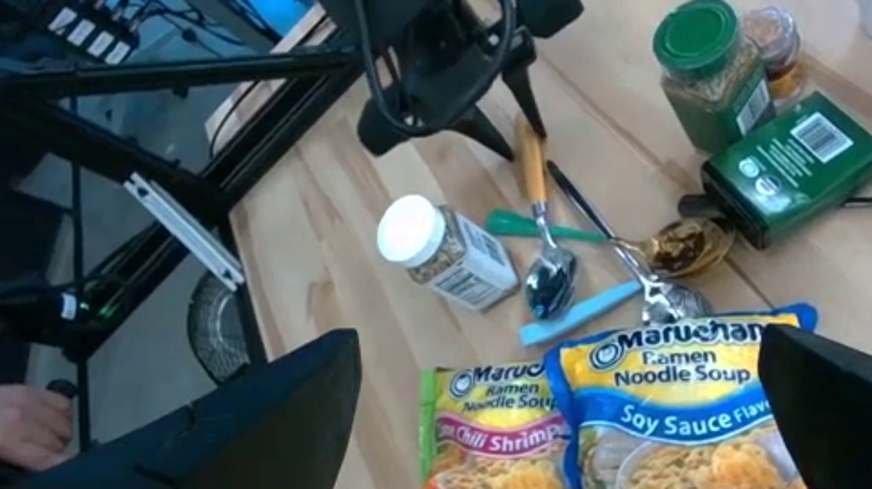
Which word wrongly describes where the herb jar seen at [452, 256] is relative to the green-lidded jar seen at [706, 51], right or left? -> Right
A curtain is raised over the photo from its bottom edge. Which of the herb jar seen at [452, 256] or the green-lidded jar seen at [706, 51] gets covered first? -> The herb jar
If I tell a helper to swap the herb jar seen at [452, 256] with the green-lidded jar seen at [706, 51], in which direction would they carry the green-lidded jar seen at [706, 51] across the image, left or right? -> Left
